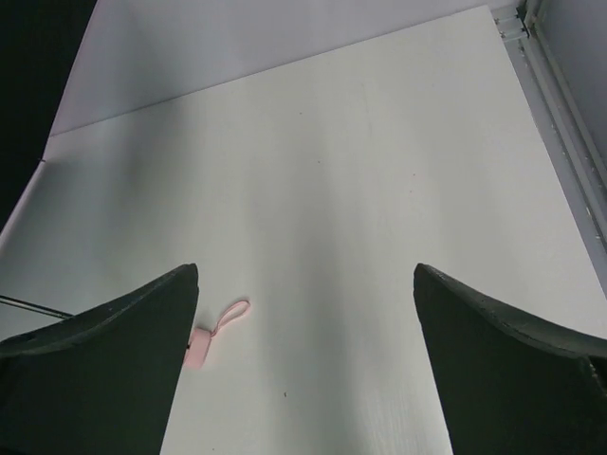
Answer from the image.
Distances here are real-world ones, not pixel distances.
The segment joining point (394, 102) and point (444, 254) has a length of 25 cm.
Between point (152, 332) and point (362, 191), the object deeper in the scene is point (362, 191).
Of point (444, 254) and point (346, 37), the one in front from the camera's view is point (444, 254).
In camera coordinates, point (394, 102) has a depth of 58 cm.
Point (579, 71) sits 51 cm from the camera.
The 3D distance between point (362, 191) and point (152, 332) comes to 46 cm.
The estimated depth of point (516, 406) from the camera is 8 cm.
The real-world distance between point (346, 37) and point (516, 406) is approximately 65 cm.
